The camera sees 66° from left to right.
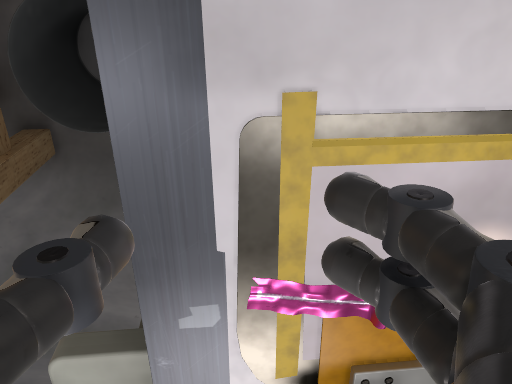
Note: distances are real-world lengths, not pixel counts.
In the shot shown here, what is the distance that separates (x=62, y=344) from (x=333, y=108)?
0.392 metres

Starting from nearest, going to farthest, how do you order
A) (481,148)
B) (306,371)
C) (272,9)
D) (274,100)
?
(272,9) → (274,100) → (481,148) → (306,371)

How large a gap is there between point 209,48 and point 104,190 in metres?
0.974

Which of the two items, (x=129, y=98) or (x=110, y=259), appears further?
(x=129, y=98)

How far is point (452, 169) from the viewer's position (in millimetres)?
287

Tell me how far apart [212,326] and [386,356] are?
16.1 cm

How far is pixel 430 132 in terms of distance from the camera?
0.896 feet

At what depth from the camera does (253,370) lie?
1.161ft

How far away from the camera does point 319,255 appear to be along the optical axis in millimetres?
308

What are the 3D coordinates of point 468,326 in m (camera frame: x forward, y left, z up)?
(0.064, -0.034, -0.022)

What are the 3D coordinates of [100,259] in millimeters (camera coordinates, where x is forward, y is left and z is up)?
(107, 42, -18)

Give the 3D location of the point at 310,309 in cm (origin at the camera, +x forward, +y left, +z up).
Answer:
(32.4, -4.5, -9.6)

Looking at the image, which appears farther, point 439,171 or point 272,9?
point 439,171

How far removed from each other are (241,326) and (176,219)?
4.43 inches

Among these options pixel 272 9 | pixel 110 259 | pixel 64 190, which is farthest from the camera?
pixel 64 190

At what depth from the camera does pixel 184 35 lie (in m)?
0.234

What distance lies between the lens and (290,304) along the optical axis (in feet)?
1.055

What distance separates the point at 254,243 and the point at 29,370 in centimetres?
145.5

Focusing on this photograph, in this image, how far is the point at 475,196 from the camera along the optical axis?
298 mm

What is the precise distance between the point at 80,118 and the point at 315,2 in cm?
68.8

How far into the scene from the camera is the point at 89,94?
2.988 feet

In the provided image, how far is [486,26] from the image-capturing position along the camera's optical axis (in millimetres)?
248

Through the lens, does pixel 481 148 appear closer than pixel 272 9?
No
